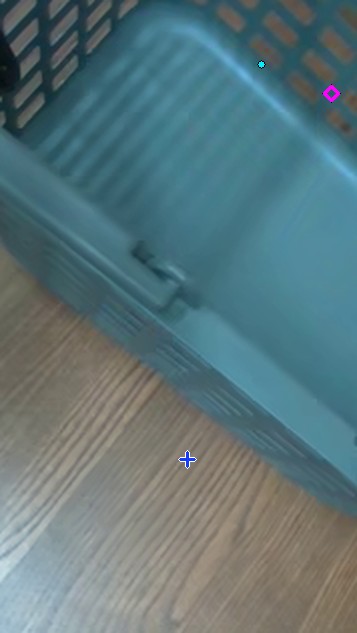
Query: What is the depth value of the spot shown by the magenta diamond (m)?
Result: 0.491
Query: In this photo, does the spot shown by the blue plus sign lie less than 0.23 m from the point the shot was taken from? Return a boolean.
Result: False
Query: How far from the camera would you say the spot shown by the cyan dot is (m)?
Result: 0.522
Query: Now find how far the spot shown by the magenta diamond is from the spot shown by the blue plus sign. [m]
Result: 0.283
